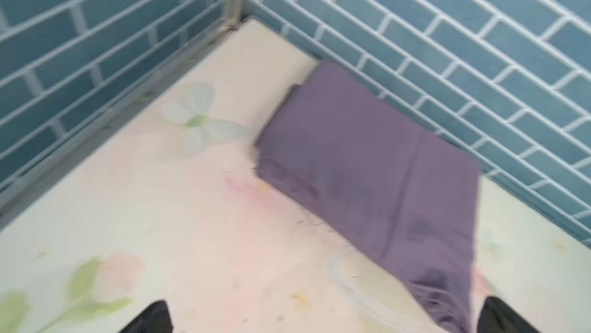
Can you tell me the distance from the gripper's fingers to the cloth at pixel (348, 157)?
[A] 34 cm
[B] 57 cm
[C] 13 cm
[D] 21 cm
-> [A]
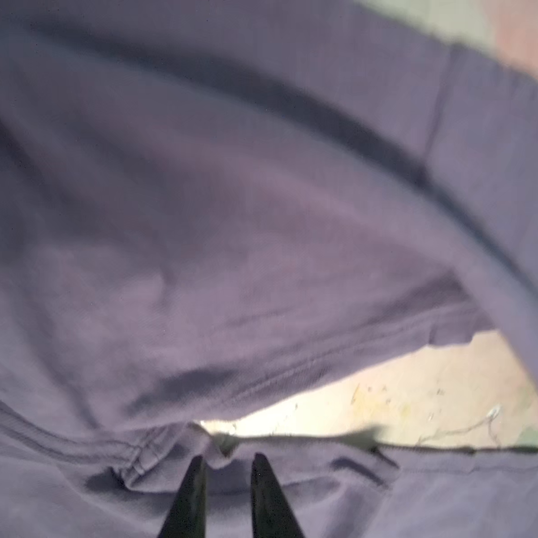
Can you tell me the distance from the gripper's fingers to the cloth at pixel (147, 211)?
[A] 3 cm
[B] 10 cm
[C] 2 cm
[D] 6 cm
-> [B]
